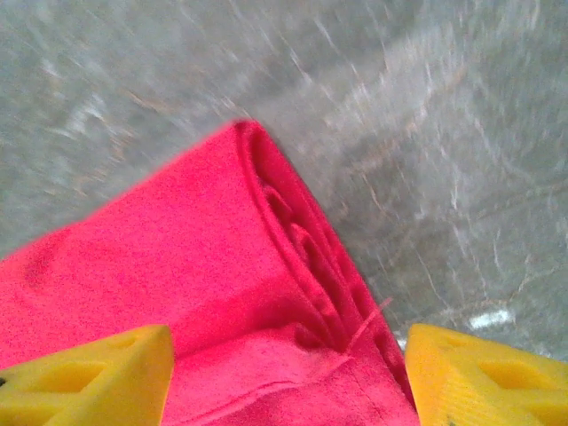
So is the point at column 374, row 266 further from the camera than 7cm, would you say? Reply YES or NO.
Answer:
YES.
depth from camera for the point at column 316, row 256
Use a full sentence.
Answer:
The point at column 316, row 256 appears at a camera distance of 13.9cm.
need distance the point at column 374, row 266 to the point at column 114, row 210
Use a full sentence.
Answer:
The point at column 374, row 266 and the point at column 114, row 210 sit about 11.5cm from each other.
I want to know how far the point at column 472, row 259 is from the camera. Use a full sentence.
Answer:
Relative to the camera, the point at column 472, row 259 sits at a depth of 13.3cm.
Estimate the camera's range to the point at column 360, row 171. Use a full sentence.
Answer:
From the lens, the point at column 360, row 171 is about 13.8cm away.
